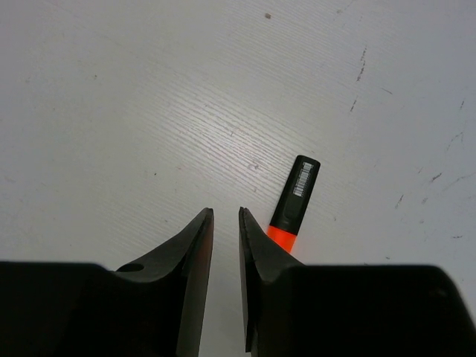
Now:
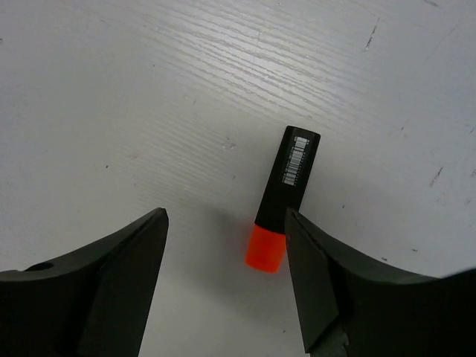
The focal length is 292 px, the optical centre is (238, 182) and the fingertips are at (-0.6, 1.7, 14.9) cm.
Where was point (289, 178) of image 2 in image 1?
[298, 190]
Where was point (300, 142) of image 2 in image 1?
[307, 166]
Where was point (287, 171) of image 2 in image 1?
[297, 185]
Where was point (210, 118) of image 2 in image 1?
[241, 146]
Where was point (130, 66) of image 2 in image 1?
[188, 104]
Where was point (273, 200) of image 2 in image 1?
[285, 207]
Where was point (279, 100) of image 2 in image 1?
[292, 139]
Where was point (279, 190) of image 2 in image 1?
[290, 200]
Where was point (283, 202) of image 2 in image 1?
[293, 209]
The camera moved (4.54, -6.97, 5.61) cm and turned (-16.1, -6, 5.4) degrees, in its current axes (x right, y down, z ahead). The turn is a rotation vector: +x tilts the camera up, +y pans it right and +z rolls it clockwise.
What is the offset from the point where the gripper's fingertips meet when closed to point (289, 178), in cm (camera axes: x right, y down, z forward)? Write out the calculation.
In image 1: (298, 190)
Lens distortion: small
Without the rotation = (298, 190) rotated by (16.1, 6, -5.4) degrees = (330, 98)
Disparity in y = 98 - 178 = -80 px
Pixels from centre = 98 - 182 = -84 px
Depth = (focal length * move down - pixels from centre * move ahead) / disparity = (292 * (-6.97) - (-84) * 5.61) / (-80) = (-2035.24 - (-471.24)) / (-80) = -1564 / (-80) = 19.6 cm
Right of the camera = (x - centre x) * depth / focal length = (289 - 238) * 19.6 / 292 = 3.4 cm
Down from the camera = (y - centre y) * depth / focal length = (178 - 182) * 19.6 / 292 = -0.3 cm
From the fingertips = (right, down, depth) - fingertips = (3.4, -0.3, 19.6) - (-0.6, 1.7, 14.9) = (4.0, -2.0, 4.7) cm
Between the fingers? no
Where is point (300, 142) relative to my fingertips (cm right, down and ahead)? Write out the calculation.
In image 1: (307, 166)
Lens distortion: small
Without the rotation = (307, 166) rotated by (16.1, 6, -5.4) degrees = (340, 69)
Disparity in y = 69 - 142 = -73 px
Pixels from centre = 69 - 182 = -113 px
Depth = (focal length * move down - pixels from centre * move ahead) / disparity = (292 * (-6.97) - (-113) * 5.61) / (-73) = (-2035.24 - (-633.93)) / (-73) = -1401.31 / (-73) = 19.2 cm
Right of the camera = (x - centre x) * depth / focal length = (300 - 238) * 19.2 / 292 = 4.1 cm
Down from the camera = (y - centre y) * depth / focal length = (142 - 182) * 19.2 / 292 = -2.6 cm
From the fingertips = (right, down, depth) - fingertips = (4.1, -2.6, 19.2) - (-0.6, 1.7, 14.9) = (4.7, -4.3, 4.3) cm
Between the fingers? no
